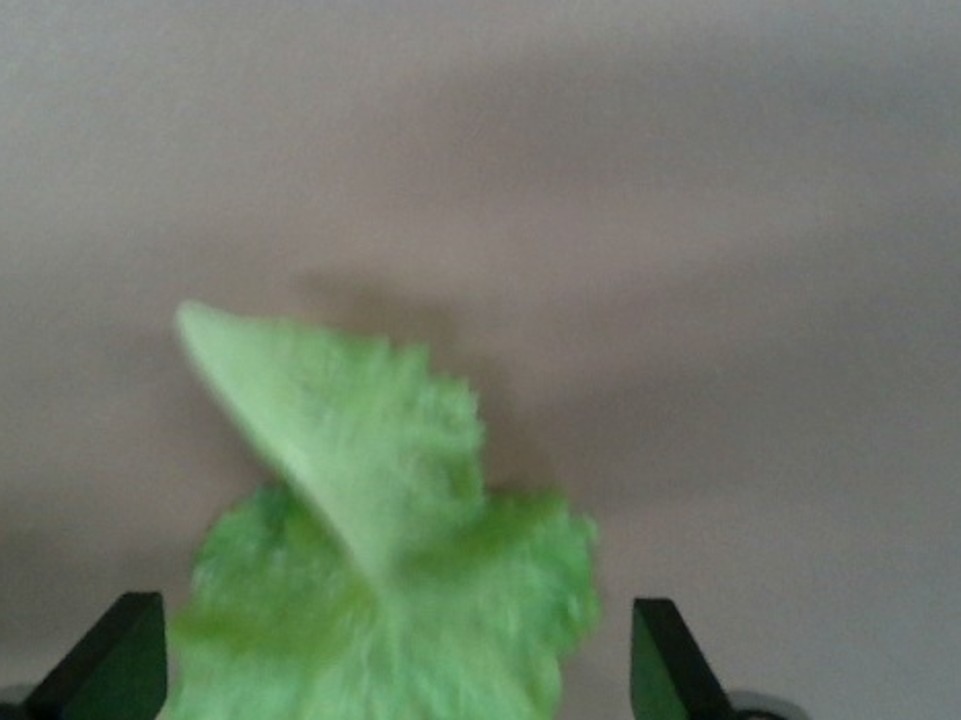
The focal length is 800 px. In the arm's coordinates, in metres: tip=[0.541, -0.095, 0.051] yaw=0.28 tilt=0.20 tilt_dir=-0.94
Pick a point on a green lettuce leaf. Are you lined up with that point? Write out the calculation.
Green lettuce leaf: at (377, 626)
Where the gripper would land: (403, 553)
Error right in the picture ~ -0.006 m
Error up in the picture ~ -0.022 m
Picture right, in the arm's axes = (cos(yaw), sin(yaw)) = (cos(0.28), sin(0.28)) = (0.961, 0.276)
Picture up, in the arm's axes = (-sin(yaw), cos(yaw)) = (-0.276, 0.961)
Move = error right * picture right + error up * picture up = -0.006 * (0.961, 0.276) + (-0.022) * (-0.276, 0.961) = (0.000, -0.023) m
Goal = tip + move = (0.541, -0.095) + (0.000, -0.023) = (0.541, -0.118) m
Distance to move = sqrt(0.000**2 + (-0.023)**2) = 0.023 m
Lined up (within 0.02 m)? 0.023 >= 0.02, so no
